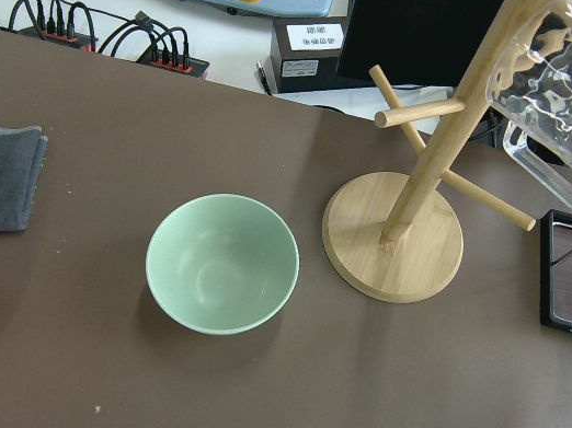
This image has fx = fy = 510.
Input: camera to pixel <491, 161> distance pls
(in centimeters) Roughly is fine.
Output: 60cm
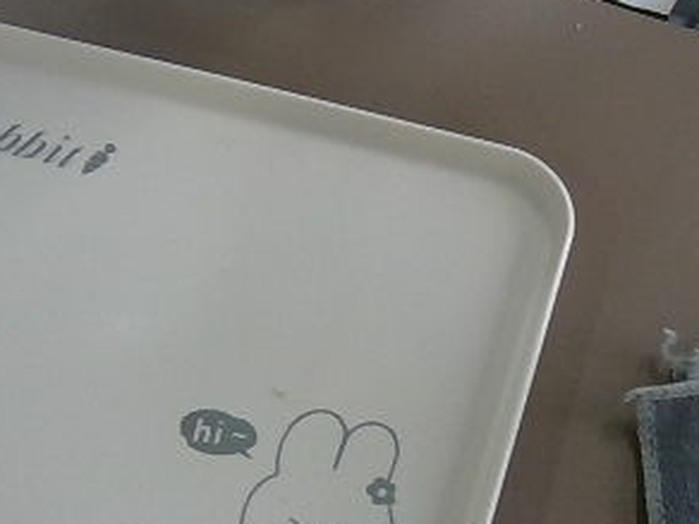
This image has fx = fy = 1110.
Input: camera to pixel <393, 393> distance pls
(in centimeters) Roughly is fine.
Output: 41cm
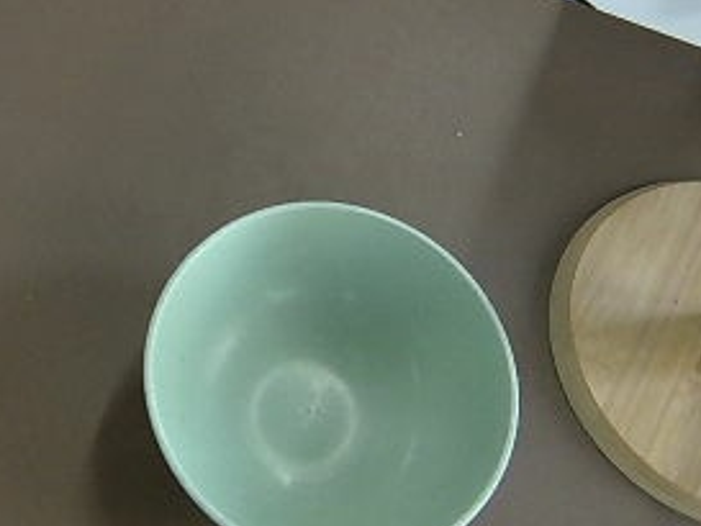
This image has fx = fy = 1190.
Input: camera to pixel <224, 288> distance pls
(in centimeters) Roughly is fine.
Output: 45cm
